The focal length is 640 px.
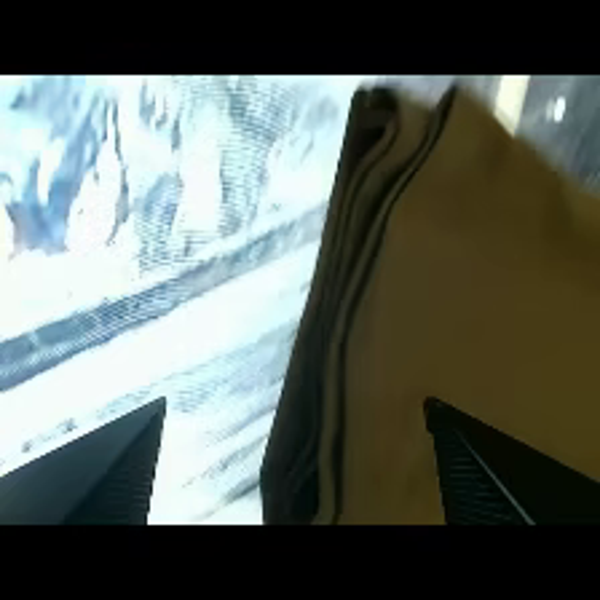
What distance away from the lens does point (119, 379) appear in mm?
229

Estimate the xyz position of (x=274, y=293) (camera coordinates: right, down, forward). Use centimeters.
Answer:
(-0.2, -0.7, 25.7)

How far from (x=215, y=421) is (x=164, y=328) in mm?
44

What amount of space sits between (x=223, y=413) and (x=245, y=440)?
16 mm

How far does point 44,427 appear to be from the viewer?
8.59 inches

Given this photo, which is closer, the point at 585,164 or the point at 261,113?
the point at 261,113

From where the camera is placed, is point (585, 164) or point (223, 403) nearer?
point (223, 403)

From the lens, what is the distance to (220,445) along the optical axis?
0.255 meters

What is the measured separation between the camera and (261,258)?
0.826ft

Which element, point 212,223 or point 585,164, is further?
point 585,164

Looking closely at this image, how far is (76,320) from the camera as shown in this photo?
219 mm

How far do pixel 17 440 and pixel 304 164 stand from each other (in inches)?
5.76

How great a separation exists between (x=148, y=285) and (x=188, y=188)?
0.123ft

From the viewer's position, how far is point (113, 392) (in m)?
0.229

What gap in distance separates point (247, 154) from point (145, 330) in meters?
0.076

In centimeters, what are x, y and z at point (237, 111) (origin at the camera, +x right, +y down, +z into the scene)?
(-1.6, -7.3, 23.6)

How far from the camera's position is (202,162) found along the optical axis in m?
0.233

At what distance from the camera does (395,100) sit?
0.274 meters

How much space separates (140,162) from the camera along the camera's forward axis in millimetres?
221

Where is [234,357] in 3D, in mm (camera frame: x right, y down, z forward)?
(-18, 18, 252)

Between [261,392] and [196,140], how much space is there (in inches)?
4.00
